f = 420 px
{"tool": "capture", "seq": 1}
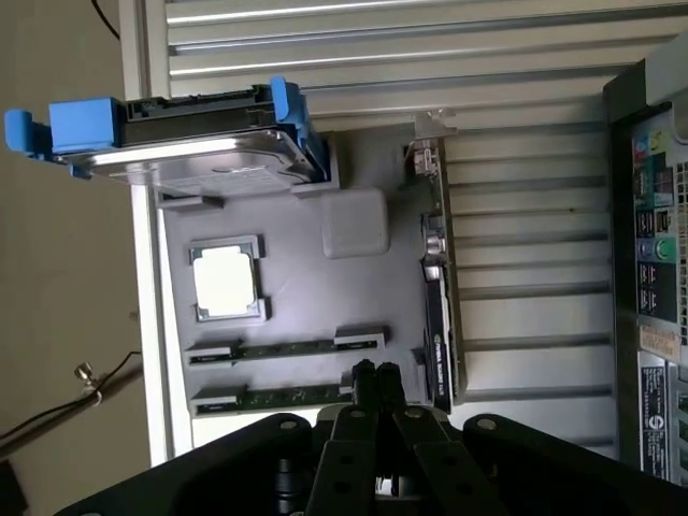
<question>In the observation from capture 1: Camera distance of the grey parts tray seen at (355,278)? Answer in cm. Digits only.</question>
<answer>31.5</answer>
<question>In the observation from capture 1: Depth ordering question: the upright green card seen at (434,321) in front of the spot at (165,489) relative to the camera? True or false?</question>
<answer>false</answer>
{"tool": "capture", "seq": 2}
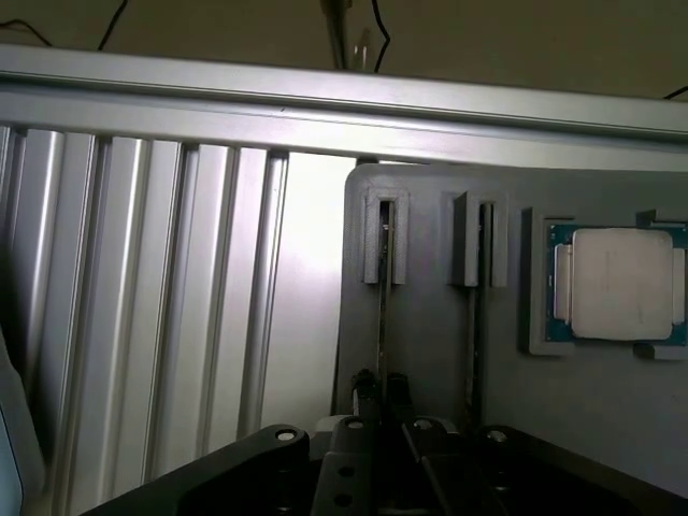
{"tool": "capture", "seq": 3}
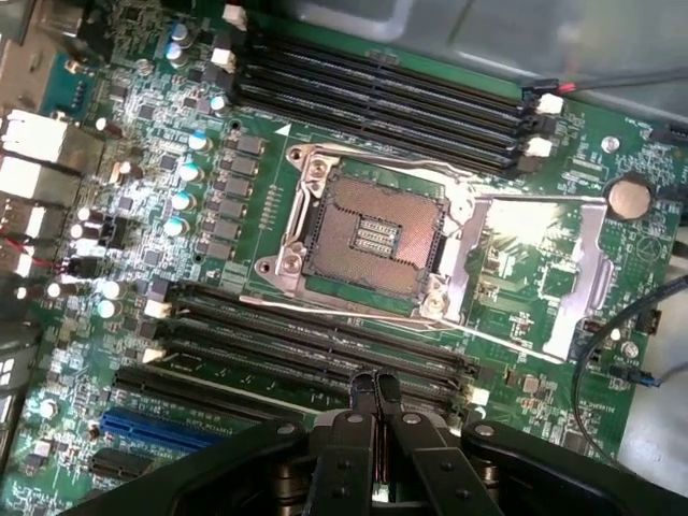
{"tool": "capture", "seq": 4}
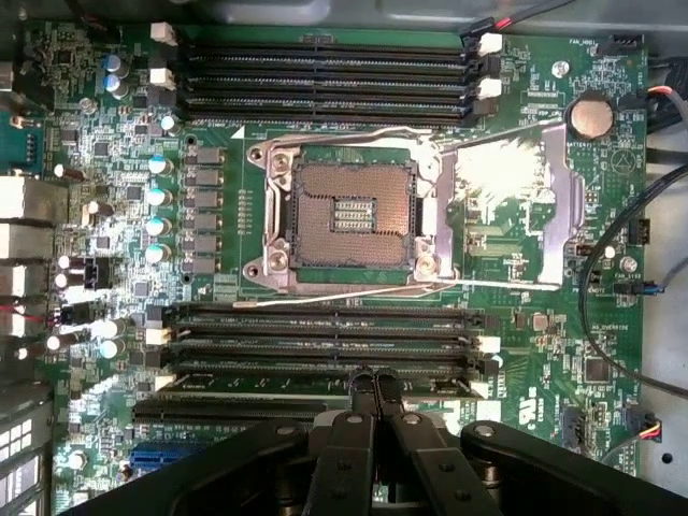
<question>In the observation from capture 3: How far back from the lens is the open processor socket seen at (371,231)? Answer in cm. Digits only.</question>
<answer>20.2</answer>
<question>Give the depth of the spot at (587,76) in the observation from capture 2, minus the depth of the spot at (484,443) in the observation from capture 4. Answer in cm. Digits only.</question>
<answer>96.1</answer>
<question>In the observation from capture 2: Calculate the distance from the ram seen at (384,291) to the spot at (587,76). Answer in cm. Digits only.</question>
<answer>117.7</answer>
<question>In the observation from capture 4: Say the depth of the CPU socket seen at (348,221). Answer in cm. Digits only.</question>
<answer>20.1</answer>
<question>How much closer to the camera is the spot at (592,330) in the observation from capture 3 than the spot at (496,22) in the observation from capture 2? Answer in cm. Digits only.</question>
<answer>88.1</answer>
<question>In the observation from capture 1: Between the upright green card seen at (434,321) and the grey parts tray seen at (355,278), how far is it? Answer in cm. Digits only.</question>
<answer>8.8</answer>
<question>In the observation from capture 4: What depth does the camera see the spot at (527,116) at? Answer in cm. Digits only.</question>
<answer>20.4</answer>
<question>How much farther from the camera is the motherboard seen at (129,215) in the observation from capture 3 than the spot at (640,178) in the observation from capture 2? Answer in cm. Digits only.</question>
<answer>3.0</answer>
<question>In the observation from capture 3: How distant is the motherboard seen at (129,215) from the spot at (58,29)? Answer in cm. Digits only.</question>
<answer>8.2</answer>
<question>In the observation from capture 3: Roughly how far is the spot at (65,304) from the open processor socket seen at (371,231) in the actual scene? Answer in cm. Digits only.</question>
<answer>15.2</answer>
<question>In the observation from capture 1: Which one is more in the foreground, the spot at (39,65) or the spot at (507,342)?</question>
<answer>spot at (507,342)</answer>
